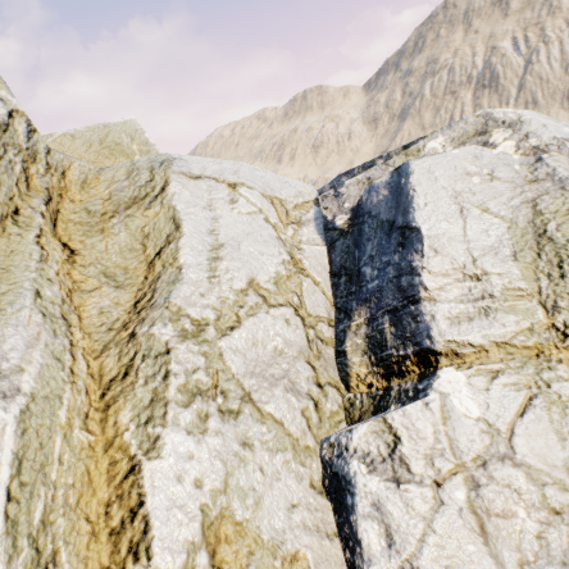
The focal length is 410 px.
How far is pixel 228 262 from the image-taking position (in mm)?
5660

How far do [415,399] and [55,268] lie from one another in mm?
4374

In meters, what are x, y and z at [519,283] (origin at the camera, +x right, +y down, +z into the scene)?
(2.72, -0.03, 4.95)

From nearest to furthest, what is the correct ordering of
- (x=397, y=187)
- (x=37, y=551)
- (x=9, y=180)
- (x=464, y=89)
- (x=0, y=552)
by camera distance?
1. (x=0, y=552)
2. (x=37, y=551)
3. (x=9, y=180)
4. (x=397, y=187)
5. (x=464, y=89)

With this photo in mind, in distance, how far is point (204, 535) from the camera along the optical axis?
3.51m

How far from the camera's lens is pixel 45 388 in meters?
3.50

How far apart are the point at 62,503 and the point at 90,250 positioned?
133 inches

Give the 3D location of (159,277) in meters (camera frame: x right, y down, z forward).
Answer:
(-1.63, -0.11, 5.24)

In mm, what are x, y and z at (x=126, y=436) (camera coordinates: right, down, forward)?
(-1463, 1378, 3811)

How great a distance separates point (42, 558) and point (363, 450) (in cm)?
281

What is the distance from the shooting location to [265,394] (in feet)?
15.8

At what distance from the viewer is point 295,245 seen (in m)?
6.98

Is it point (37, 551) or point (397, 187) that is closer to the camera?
point (37, 551)

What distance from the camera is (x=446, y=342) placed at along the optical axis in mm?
4691

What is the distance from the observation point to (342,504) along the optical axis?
427 cm

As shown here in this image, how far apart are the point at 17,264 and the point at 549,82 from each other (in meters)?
66.9

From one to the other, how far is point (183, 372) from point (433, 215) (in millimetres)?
3707

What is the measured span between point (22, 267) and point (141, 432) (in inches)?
89.7

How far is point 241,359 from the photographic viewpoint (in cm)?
490

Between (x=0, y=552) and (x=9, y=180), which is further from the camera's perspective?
(x=9, y=180)

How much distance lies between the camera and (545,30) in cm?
5809

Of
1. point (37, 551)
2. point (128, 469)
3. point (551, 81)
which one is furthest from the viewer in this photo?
point (551, 81)

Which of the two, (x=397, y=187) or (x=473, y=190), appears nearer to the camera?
(x=473, y=190)
